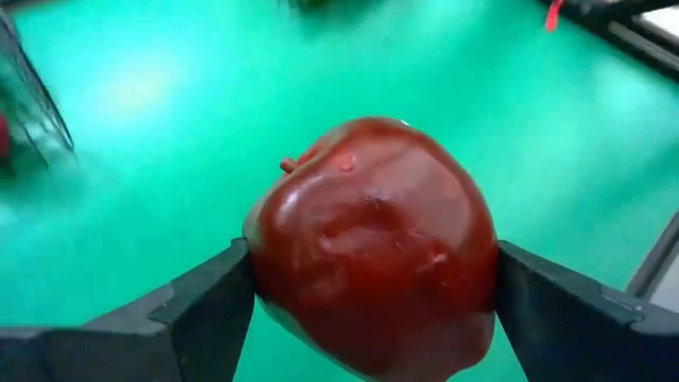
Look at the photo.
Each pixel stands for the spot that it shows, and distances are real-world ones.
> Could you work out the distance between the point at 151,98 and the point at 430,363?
Somewhere around 39.4 centimeters.
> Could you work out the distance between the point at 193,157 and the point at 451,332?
Somewhere around 31.8 centimeters.
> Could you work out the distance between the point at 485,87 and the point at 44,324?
Somewhere around 49.8 centimeters.
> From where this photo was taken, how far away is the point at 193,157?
It's roughly 34.0 centimeters from the lens.
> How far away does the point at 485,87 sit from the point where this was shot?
Approximately 42.9 centimeters.
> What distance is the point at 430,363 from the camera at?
The depth is 8.4 centimeters.
